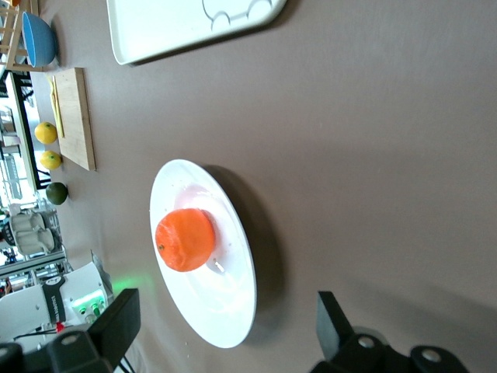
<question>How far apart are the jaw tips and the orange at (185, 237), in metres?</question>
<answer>Approximately 0.18 m.</answer>
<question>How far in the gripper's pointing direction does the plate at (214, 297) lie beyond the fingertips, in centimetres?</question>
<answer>Approximately 21 cm.</answer>
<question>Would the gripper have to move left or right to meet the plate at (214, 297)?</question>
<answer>Left.</answer>
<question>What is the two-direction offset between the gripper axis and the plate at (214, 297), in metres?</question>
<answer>0.03 m left; 0.10 m down.</answer>
